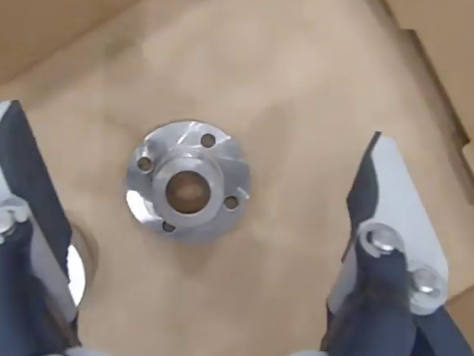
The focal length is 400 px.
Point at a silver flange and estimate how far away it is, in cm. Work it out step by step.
Location: (189, 187)
Edge pixels: (132, 156), (244, 205)
Size in the image = sqrt((244 - 132)^2 + (205 - 156)^2) = 122 px
Actual size ≈ 5.7 cm
Distance from the camera = focal length * actual size / size in the image = 400 * 5.7 / 122 = 18.7 cm
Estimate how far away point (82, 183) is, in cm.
18.8
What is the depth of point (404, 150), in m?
0.19
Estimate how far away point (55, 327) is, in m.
0.08
